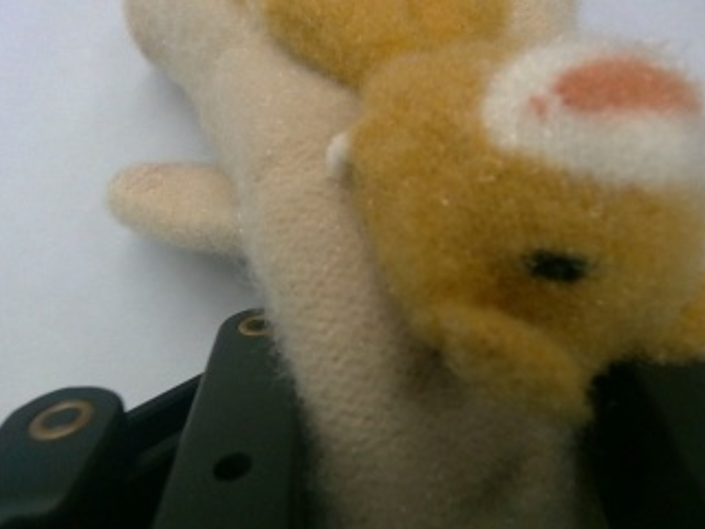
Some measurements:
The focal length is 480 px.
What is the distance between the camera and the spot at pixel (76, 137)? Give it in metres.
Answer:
0.133 metres.
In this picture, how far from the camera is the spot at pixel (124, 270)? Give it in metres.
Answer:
0.122 metres.
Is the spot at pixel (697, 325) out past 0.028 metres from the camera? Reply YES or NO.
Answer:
YES.
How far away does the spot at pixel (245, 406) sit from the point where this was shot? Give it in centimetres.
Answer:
6.5 centimetres.
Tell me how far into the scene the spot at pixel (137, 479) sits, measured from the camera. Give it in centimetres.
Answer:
6.7 centimetres.
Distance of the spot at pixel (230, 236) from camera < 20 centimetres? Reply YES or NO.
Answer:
YES.
